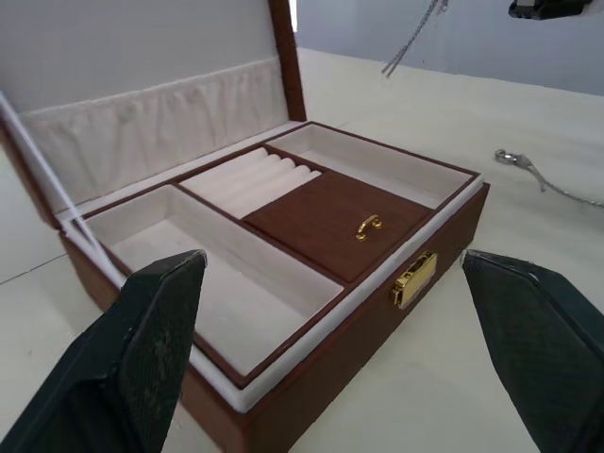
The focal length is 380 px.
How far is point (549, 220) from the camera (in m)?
0.30
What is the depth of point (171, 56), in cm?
26.8
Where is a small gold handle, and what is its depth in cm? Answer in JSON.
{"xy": [374, 221], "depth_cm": 20.3}
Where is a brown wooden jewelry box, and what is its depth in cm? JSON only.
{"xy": [327, 228], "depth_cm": 20.1}
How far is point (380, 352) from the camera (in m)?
0.20
